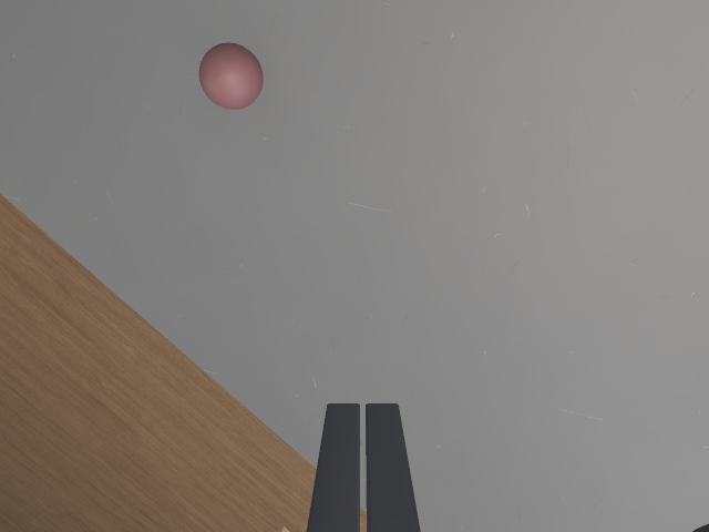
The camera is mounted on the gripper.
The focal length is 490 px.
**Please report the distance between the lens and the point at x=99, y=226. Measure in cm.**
41.3

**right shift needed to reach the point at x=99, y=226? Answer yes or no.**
no

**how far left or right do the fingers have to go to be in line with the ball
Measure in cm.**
left: 7.8

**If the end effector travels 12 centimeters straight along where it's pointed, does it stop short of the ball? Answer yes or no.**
yes

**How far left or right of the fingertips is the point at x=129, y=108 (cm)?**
left: 17.0

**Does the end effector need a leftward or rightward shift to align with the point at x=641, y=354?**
right

